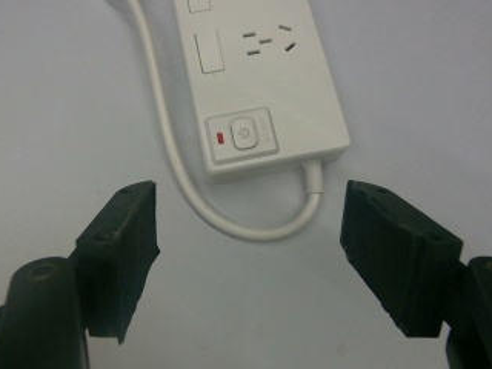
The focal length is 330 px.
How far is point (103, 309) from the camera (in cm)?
7.0
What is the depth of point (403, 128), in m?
0.215
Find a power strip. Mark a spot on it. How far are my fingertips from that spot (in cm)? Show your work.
Where the fingertips would meet: pixel (245, 210), depth ≈ 11.2 cm
Power strip: pixel (271, 120), depth ≈ 19.1 cm
Ahead = object depth − fingertip depth = 19.1 − 11.2 = 7.9 cm
Right of the fingertips ≈ 2.1 cm
Down from the fingertips ≈ -4.5 cm
Straight-line distance = √(ahead² + right² + down²) = √(7.9² + 2.1² + (-4.5)²) = 9.3 cm
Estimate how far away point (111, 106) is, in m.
0.223
